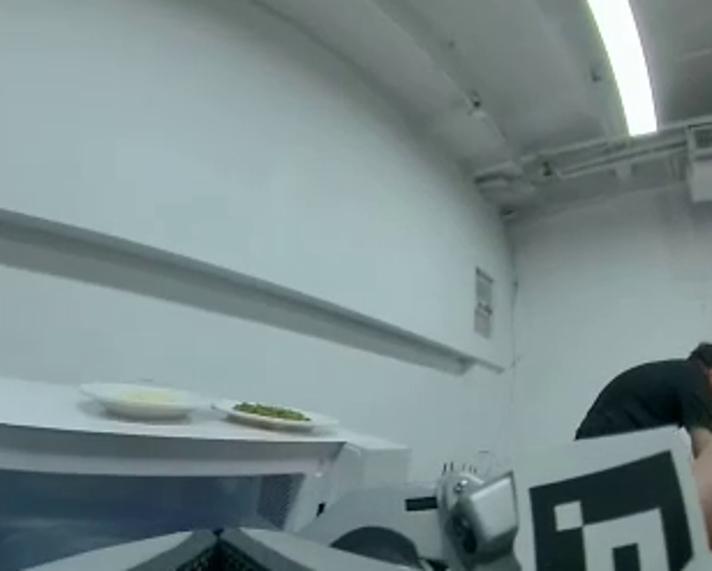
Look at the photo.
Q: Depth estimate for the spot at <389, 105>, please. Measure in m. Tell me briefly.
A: Maybe 2.57 meters.
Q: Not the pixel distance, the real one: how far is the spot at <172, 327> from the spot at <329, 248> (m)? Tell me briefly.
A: I get 0.89 meters.
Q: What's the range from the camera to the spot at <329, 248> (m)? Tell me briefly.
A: 1.84 meters.
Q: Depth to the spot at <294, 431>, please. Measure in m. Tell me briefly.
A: Around 0.32 meters.
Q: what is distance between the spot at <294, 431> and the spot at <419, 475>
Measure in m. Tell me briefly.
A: Roughly 2.59 meters in a straight line.
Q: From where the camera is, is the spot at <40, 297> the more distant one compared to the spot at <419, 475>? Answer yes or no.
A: no
